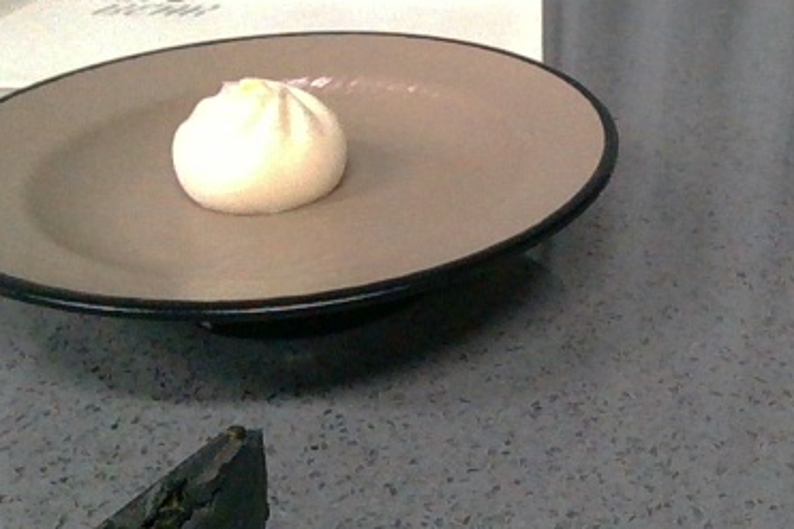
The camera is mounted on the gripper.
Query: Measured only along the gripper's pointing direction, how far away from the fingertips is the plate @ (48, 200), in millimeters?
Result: roughly 171 mm
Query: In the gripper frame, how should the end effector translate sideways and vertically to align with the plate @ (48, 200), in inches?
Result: left: 6 in, down: 2 in
